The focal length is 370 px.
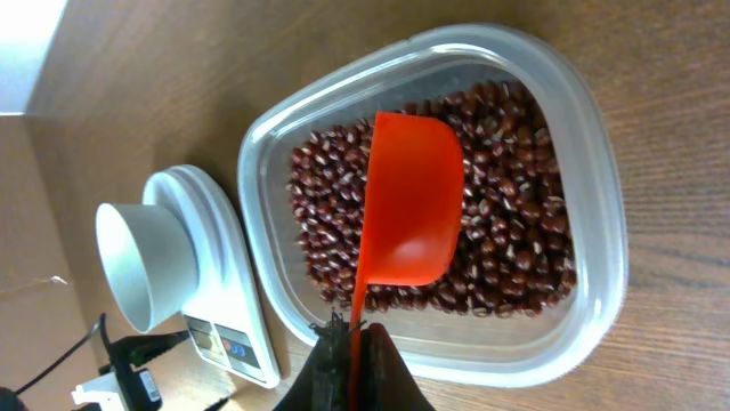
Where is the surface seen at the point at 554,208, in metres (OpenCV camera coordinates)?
(0.064, 0.001, 0.122)

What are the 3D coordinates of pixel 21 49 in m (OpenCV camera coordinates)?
(-0.589, -0.268, 0.636)

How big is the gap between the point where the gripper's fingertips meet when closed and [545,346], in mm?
58

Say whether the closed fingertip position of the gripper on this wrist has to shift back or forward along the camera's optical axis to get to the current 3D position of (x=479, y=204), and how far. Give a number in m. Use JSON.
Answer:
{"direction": "forward", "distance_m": 0.044}

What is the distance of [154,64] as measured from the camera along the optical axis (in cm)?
39.5

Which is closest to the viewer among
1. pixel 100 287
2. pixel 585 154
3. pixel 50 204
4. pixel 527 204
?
pixel 585 154

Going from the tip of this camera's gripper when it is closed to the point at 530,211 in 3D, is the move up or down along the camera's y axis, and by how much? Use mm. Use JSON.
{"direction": "up", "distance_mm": 32}

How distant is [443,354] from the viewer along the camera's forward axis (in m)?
0.14

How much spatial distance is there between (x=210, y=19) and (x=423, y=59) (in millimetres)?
267

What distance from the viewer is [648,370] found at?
0.15 meters

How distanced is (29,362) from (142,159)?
0.76 meters

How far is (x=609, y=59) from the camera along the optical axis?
142 millimetres

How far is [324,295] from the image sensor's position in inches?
7.75

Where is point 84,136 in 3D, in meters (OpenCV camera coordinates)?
(-0.470, -0.116, 0.623)

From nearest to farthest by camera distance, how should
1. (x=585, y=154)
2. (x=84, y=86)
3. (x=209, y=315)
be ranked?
(x=585, y=154)
(x=209, y=315)
(x=84, y=86)

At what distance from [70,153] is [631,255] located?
0.89 metres

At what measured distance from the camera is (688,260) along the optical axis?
5.46 inches

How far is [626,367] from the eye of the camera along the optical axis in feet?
0.52

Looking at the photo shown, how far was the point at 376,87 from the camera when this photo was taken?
139 millimetres

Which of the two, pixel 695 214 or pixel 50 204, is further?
pixel 50 204

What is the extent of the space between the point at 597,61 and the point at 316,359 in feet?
0.50

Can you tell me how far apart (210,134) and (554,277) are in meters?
0.32

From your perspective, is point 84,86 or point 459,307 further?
point 84,86

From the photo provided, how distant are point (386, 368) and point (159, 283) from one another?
285 mm

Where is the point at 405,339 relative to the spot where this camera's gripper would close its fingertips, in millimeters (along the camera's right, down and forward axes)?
(18, 21, 58)

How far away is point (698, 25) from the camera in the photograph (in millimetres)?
125

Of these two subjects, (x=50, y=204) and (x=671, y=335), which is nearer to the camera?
(x=671, y=335)
